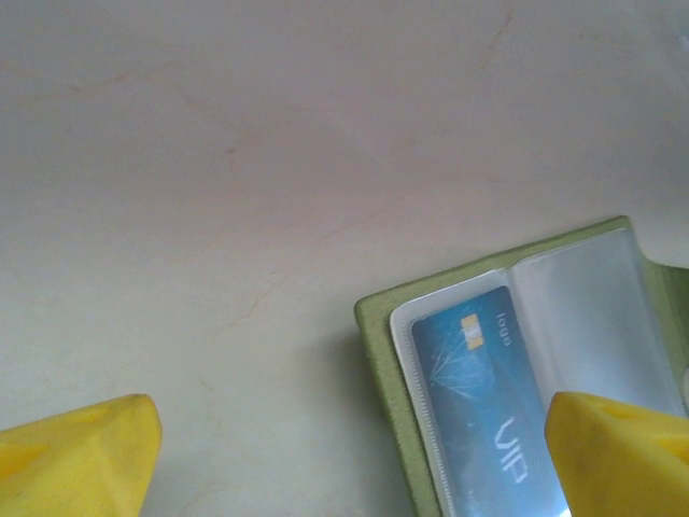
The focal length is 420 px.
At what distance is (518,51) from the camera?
0.635 feet

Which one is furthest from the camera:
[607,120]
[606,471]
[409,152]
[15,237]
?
[607,120]

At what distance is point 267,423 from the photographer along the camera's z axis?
14.1 centimetres

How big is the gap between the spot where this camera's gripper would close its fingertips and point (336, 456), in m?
0.064

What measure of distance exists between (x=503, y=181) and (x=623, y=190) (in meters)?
0.071

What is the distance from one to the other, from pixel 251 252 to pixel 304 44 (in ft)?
0.271

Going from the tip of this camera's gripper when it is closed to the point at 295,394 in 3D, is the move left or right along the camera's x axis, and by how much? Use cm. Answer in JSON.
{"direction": "left", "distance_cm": 1.9}

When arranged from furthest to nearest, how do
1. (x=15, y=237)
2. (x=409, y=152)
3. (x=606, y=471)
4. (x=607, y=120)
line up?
(x=607, y=120) > (x=409, y=152) > (x=15, y=237) > (x=606, y=471)

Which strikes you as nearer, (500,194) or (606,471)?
(606,471)

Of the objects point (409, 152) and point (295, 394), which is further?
point (409, 152)

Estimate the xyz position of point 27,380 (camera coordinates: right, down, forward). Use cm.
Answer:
(-9.2, 3.6, 12.2)

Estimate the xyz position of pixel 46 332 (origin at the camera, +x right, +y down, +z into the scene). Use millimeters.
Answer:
(-89, 22, 125)

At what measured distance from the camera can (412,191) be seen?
0.552 feet

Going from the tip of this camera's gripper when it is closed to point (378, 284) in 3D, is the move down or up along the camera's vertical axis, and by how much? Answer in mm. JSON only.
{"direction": "up", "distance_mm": 25}

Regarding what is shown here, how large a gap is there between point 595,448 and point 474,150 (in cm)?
13.1

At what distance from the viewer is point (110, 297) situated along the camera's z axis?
0.131 m

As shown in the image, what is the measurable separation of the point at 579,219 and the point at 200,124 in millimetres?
167

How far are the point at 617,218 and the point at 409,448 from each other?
0.504ft

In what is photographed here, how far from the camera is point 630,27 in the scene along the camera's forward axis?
219mm

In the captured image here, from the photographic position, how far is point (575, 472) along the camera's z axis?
83 millimetres

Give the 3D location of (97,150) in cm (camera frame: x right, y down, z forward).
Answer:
(-8.0, -3.5, 13.5)

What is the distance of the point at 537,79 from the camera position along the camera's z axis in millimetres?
195

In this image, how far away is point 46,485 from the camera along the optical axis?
0.062 meters

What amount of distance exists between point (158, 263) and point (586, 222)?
18.2 cm

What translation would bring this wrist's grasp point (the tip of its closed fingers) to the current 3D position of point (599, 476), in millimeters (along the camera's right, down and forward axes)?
(44, 5, -18)

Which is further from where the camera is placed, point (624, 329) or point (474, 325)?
point (624, 329)

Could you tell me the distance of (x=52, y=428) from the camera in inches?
2.96
